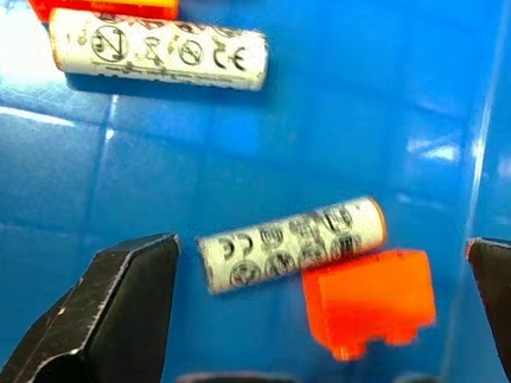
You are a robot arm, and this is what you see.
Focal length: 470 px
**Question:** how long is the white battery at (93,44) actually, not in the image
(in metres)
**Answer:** approx. 0.047 m

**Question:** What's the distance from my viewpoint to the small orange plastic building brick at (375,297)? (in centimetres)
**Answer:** approx. 11.3 cm

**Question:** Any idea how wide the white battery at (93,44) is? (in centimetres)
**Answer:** approx. 1.3 cm

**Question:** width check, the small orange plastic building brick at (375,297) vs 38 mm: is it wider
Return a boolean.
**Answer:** false

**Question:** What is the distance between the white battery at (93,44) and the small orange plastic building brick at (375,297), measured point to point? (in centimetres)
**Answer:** approx. 8.5 cm

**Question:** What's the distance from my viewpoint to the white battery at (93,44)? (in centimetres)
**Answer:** approx. 10.0 cm

